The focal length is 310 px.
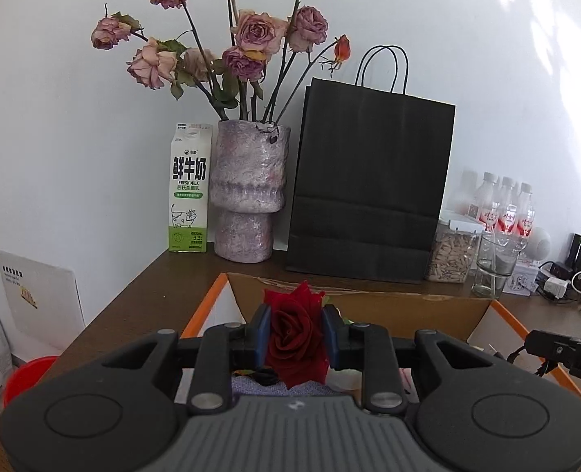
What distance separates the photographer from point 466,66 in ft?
1.65

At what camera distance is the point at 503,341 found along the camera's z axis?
0.883 ft

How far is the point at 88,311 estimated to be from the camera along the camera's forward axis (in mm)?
715

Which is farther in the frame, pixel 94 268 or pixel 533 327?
pixel 94 268

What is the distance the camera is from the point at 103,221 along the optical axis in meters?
0.63

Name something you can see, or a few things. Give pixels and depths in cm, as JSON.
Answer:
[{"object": "open cardboard box", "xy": [402, 311], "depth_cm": 32.3}, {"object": "red rose", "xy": [296, 331], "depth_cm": 13.5}]

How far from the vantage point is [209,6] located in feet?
1.60

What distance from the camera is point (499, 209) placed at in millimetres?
551

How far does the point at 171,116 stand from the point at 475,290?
0.69 m

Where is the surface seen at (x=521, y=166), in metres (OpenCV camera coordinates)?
(0.547, -0.166, 0.558)

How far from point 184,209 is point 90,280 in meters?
0.42

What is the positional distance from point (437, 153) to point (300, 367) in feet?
1.47

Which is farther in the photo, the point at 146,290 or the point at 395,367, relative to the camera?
the point at 146,290

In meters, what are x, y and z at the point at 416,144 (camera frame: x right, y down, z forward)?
(0.209, -0.153, 0.461)

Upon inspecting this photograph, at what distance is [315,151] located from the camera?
0.48 metres

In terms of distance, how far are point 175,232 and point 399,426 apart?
53.5 cm

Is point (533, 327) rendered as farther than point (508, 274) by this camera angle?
No

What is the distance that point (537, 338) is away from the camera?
6.32 inches
